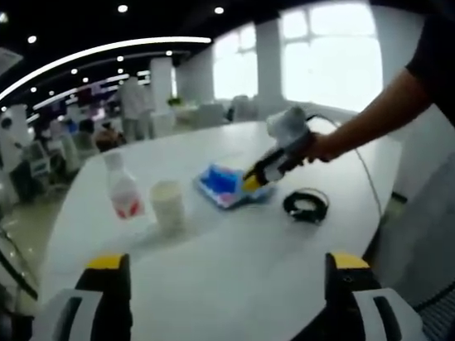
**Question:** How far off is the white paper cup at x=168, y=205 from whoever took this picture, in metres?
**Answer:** approx. 0.29 metres

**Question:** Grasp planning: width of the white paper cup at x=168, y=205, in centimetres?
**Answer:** approx. 5 centimetres

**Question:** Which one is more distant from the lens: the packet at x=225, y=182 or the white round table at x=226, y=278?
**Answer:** the packet

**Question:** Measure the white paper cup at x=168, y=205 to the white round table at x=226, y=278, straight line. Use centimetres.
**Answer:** approx. 15 centimetres

